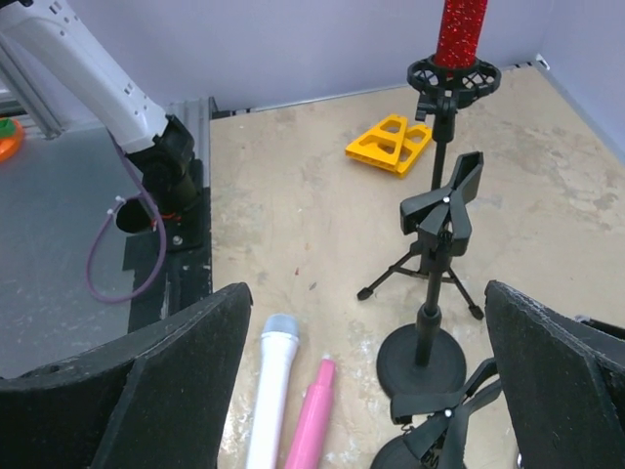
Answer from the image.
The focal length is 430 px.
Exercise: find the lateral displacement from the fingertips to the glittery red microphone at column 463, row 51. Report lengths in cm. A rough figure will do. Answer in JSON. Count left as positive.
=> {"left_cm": -9}
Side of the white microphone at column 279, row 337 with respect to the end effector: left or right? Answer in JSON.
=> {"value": "left"}
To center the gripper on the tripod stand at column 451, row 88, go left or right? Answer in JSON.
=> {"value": "right"}
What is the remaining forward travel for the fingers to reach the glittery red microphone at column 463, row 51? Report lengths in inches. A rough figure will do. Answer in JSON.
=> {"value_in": 13}
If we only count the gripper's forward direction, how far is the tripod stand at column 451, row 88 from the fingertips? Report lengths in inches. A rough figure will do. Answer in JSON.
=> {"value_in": 12}
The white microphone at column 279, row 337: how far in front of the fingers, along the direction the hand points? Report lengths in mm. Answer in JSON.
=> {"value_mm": 182}
